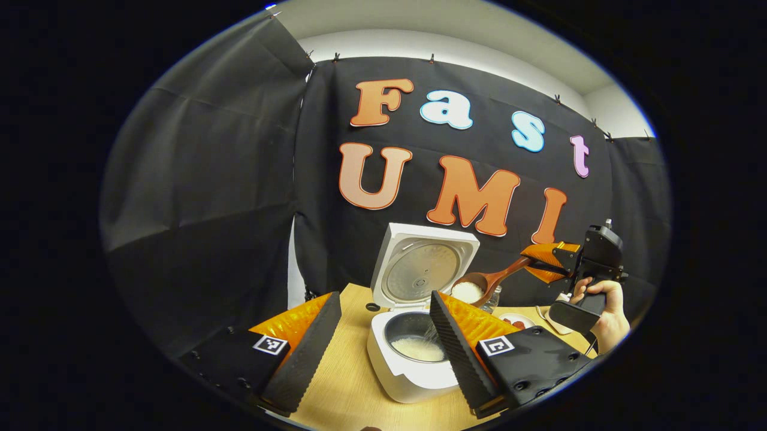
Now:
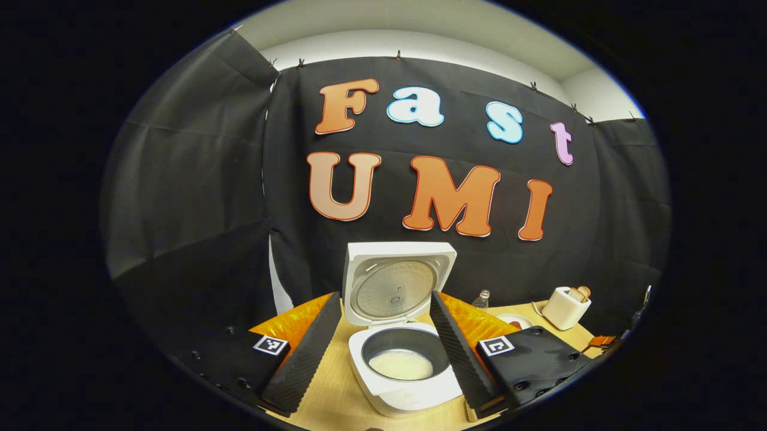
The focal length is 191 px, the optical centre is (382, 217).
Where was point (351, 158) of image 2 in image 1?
[383, 151]
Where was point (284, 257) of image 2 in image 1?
[305, 241]
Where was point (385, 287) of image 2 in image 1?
[414, 268]
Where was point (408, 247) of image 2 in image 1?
[440, 232]
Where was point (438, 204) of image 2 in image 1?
[461, 202]
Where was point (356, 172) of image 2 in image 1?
[387, 165]
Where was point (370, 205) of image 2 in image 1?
[397, 196]
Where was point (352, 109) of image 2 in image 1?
[387, 105]
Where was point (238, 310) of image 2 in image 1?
[252, 292]
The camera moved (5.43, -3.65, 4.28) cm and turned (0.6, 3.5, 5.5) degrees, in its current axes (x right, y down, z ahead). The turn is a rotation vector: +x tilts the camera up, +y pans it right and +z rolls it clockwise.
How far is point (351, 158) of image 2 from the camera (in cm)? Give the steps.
In image 1: (383, 151)
Lens distortion: too large to triangulate
Estimated depth ~ 72.9 cm
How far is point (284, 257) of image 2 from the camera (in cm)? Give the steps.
In image 1: (305, 241)
Lens distortion: too large to triangulate
Estimated depth ~ 88.5 cm
